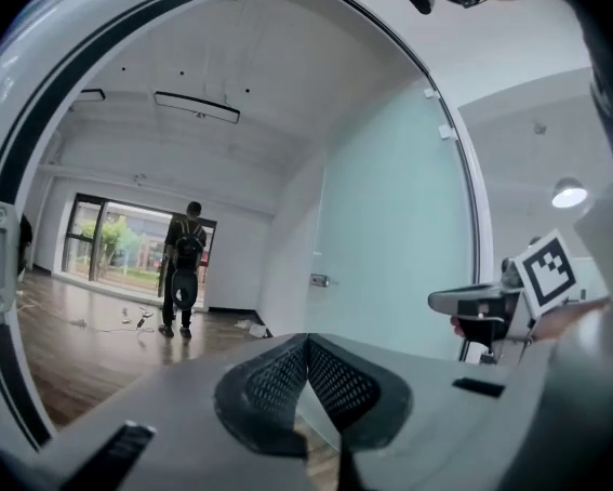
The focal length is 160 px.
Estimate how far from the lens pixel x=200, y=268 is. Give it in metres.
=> 2.95 meters.
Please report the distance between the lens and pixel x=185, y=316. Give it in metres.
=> 1.82 meters.
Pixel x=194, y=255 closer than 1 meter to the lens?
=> No.
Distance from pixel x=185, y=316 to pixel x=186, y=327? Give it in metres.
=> 0.17 meters.
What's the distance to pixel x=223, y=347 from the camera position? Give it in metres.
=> 1.69 meters.
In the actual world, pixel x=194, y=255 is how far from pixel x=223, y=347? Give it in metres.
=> 1.23 meters.
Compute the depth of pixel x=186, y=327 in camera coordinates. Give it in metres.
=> 1.82 meters.
